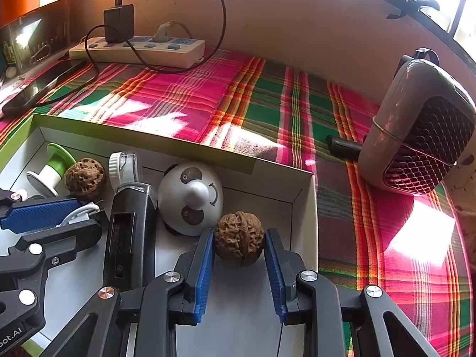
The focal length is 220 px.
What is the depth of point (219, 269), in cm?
12.0
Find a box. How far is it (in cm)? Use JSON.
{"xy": [239, 356], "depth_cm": 9.0}
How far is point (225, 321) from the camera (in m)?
0.102
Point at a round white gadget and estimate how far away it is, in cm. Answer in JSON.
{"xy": [190, 192], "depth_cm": 12.2}
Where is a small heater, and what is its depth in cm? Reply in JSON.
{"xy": [417, 136], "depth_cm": 12.8}
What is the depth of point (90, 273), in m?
0.101
